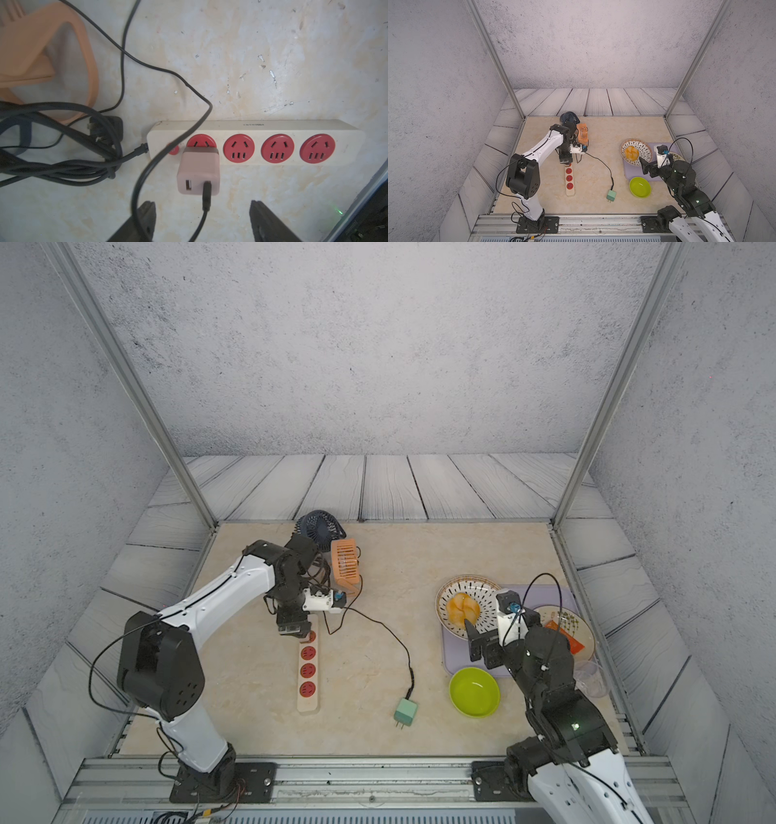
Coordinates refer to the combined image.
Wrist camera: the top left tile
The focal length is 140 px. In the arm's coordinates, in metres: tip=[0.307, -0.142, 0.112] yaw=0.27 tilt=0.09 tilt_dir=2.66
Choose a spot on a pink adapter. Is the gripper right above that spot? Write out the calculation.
Pink adapter: pixel (198, 169)
Going straight down, the gripper lands at: (201, 169)
Offset right in the picture ≈ -0.002 m
Offset up in the picture ≈ 0.000 m
Picture right, in the arm's axes = (cos(yaw), sin(yaw)) = (cos(0.27), sin(0.27)) = (0.964, 0.267)
Picture up, in the arm's axes = (-sin(yaw), cos(yaw)) = (-0.267, 0.964)
Move = offset right * picture right + offset up * picture up = -0.002 * (0.964, 0.267) + 0.000 * (-0.267, 0.964) = (-0.002, -0.001) m
Goal = tip + move = (0.307, -0.142) + (-0.002, -0.001) = (0.305, -0.143) m
Distance to move = sqrt((-0.002)^2 + (-0.001)^2) = 0.002 m
Lined up (within 0.02 m)? 0.002 < 0.02, so yes
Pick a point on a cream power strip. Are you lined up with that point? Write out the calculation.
Cream power strip: pixel (262, 127)
Going straight down, the gripper lands at: (201, 169)
Offset right in the picture ≈ 0.069 m
Offset up in the picture ≈ 0.021 m
Picture right, in the arm's axes = (cos(yaw), sin(yaw)) = (cos(0.27), sin(0.27)) = (0.964, 0.267)
Picture up, in the arm's axes = (-sin(yaw), cos(yaw)) = (-0.267, 0.964)
Move = offset right * picture right + offset up * picture up = 0.069 * (0.964, 0.267) + 0.021 * (-0.267, 0.964) = (0.061, 0.039) m
Goal = tip + move = (0.307, -0.142) + (0.061, 0.039) = (0.368, -0.103) m
Distance to move = sqrt(0.061^2 + 0.039^2) = 0.072 m
Lined up (within 0.02 m)? 0.072 >= 0.02, so no
